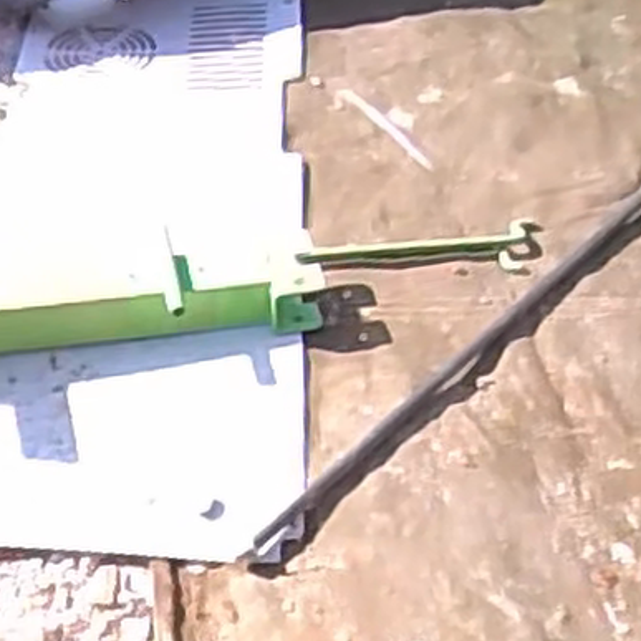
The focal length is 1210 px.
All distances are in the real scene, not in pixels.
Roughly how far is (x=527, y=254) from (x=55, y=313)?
1.278 ft

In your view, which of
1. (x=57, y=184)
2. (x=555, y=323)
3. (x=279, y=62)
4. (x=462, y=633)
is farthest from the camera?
(x=279, y=62)

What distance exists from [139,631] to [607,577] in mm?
306

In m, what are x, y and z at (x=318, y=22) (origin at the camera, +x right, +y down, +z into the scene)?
(-0.002, -0.306, 1.234)

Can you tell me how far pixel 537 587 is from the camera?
789 millimetres

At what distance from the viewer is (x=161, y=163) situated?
1054 millimetres

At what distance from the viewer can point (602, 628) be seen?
78.0cm

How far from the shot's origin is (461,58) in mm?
1200

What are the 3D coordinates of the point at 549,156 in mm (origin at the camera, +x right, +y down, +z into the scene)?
(203, -147, 1091)

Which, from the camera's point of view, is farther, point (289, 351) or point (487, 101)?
point (487, 101)

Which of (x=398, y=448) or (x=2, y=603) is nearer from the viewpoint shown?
(x=2, y=603)

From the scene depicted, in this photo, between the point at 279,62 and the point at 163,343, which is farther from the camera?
the point at 279,62

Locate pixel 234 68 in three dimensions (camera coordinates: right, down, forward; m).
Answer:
(-0.084, -0.246, 1.171)

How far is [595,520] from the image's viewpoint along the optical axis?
0.83 metres

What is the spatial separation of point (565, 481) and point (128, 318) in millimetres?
344

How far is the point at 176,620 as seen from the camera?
2.552ft

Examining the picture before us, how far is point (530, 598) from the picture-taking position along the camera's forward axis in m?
0.78

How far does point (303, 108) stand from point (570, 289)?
0.31 metres

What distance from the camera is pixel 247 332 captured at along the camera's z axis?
947 mm

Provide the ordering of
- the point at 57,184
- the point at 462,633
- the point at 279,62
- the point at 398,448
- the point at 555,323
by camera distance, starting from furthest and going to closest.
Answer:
the point at 279,62 > the point at 57,184 > the point at 555,323 > the point at 398,448 > the point at 462,633

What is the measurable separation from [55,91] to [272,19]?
0.24 m

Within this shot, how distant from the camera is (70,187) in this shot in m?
1.05

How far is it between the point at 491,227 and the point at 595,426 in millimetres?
218
